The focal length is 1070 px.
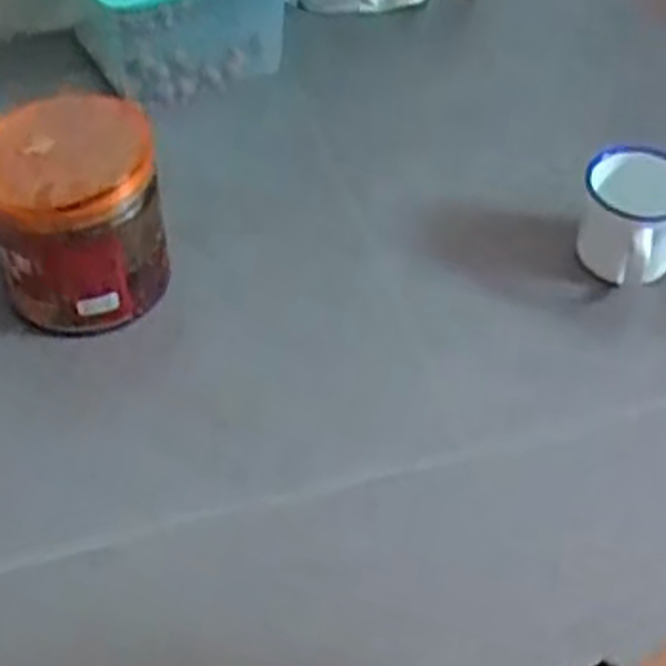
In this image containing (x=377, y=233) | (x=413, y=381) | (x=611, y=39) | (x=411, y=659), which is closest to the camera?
(x=411, y=659)

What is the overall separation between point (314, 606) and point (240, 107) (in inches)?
15.04

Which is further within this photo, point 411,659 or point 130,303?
point 130,303

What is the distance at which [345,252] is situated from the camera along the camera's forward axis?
66.1 cm

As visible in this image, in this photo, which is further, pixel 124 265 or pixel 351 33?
pixel 351 33

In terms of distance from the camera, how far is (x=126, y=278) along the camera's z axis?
60.1cm

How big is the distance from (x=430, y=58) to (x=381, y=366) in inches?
13.41

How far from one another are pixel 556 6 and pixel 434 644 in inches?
20.36

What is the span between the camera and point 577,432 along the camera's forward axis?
570mm

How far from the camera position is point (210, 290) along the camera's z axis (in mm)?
640

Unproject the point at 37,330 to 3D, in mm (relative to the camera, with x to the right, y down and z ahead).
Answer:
(-170, -2, 627)

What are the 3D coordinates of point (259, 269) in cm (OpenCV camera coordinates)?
(-4.4, -3.9, 65.3)

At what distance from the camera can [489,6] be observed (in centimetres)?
82.3

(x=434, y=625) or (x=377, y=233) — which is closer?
(x=434, y=625)

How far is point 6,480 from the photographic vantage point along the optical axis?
55.8cm

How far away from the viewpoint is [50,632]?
0.50 m

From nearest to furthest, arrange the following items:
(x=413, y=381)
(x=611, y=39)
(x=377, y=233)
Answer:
(x=413, y=381) < (x=377, y=233) < (x=611, y=39)

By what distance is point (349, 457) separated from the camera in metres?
0.56

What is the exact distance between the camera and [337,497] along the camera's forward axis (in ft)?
1.80

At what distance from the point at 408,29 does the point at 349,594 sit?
487 millimetres

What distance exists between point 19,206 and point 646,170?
0.35 m

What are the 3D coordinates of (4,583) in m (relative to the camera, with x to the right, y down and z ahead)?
(-0.155, 0.118, 0.519)

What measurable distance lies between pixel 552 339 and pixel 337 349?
12.4cm
